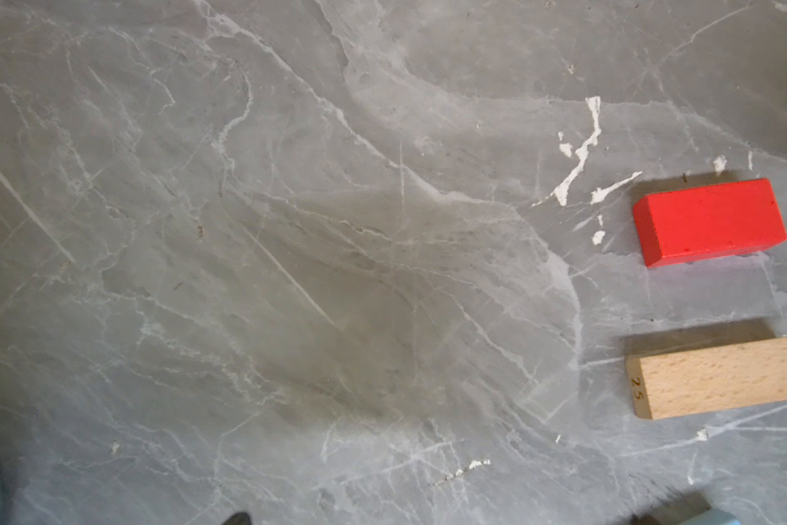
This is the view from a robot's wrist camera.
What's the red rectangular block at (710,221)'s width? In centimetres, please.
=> I'd put it at 3.1 centimetres.
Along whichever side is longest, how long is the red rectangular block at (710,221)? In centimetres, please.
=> It's 6.3 centimetres long.
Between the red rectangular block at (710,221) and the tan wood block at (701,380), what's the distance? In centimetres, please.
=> About 6.8 centimetres apart.
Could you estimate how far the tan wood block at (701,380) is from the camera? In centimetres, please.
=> That's 17.6 centimetres.
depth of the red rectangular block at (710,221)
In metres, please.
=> Estimated at 0.190 metres.
